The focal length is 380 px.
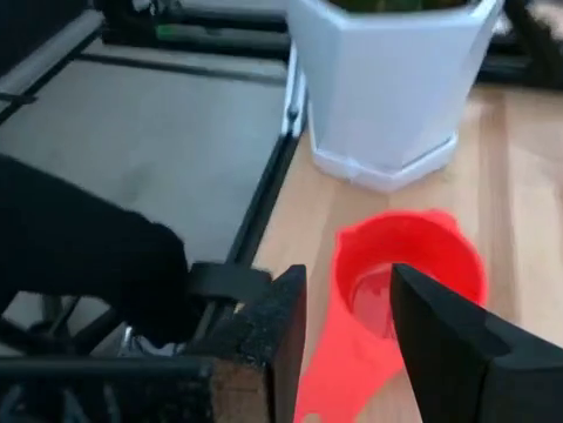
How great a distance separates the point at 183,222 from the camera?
1326 mm

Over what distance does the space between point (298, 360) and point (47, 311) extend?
4.096 ft

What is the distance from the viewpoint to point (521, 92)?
360 millimetres

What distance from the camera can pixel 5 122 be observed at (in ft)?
5.936

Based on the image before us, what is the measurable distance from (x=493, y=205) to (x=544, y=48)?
0.165 metres

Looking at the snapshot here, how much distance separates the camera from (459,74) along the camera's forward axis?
0.221m

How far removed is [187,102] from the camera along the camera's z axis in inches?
69.00

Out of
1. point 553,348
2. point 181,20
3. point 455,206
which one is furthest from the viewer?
point 181,20

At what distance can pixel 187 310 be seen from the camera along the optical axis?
0.903 ft

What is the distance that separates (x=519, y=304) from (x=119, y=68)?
2162 millimetres

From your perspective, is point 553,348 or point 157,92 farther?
point 157,92

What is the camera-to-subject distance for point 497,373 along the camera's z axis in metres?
0.052

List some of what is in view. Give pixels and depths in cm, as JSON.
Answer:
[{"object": "red cup", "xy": [373, 300], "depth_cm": 24.7}]

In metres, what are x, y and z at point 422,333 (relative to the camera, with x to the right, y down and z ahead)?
(0.030, 0.026, 0.079)

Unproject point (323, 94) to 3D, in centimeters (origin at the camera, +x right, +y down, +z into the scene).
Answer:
(2.9, -8.0, 25.8)

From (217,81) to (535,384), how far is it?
1.921 meters

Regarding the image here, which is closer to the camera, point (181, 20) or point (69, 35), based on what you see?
point (181, 20)

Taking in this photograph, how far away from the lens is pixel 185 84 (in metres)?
1.847
